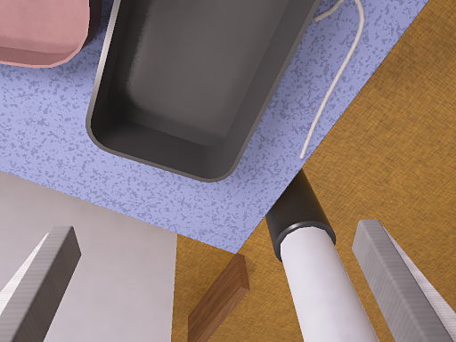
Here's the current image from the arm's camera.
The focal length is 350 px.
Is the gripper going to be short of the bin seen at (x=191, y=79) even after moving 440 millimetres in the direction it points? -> No.
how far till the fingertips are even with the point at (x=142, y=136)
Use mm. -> 261 millimetres.
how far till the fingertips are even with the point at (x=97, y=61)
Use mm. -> 290 millimetres.
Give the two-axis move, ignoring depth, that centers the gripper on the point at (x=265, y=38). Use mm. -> Right 52 millimetres / up 1 millimetre.
